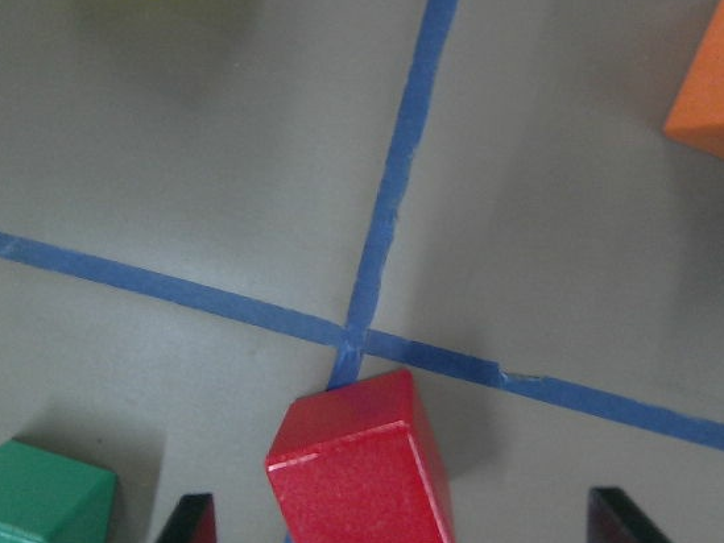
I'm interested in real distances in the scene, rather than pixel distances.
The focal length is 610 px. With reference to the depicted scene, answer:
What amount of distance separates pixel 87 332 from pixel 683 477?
233mm

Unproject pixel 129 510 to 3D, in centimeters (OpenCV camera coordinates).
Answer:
(-9.6, 9.9, 25.0)

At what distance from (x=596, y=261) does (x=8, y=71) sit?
0.224m

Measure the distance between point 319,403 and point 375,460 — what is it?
42 millimetres

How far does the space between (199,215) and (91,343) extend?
69 millimetres

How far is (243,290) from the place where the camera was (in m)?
0.230

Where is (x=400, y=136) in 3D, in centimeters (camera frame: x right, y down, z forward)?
(1.3, -4.7, 21.5)

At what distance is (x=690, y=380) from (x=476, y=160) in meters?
0.110

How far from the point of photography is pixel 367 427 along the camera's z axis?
0.187 m

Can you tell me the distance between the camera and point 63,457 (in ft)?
0.810

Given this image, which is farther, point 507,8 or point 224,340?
point 224,340

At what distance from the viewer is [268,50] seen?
21.5 cm

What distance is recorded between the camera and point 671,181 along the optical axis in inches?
8.26

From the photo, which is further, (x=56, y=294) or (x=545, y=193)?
(x=56, y=294)

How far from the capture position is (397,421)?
0.185 metres

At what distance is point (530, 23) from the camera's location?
20.5 centimetres

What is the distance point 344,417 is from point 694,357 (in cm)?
12.6

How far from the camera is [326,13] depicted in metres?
0.211

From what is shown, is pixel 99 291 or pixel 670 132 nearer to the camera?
pixel 670 132

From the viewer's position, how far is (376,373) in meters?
0.231

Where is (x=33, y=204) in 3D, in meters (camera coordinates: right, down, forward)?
(-0.125, -0.025, 0.232)
